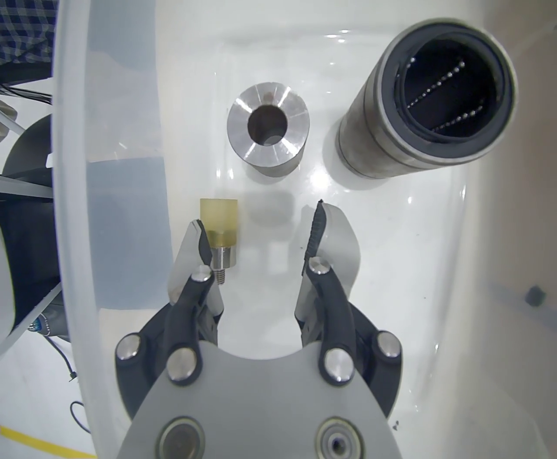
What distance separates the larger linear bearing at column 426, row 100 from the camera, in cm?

Around 9.2 centimetres.

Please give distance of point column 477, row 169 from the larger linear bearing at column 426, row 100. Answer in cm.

Around 6.9 centimetres.

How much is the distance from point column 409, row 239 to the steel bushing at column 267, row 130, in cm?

Around 11.7 centimetres.

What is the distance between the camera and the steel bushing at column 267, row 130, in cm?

Around 10.7 centimetres.

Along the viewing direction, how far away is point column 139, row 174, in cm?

Around 15.5 centimetres.

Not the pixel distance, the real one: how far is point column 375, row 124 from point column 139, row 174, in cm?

Around 16.0 centimetres.

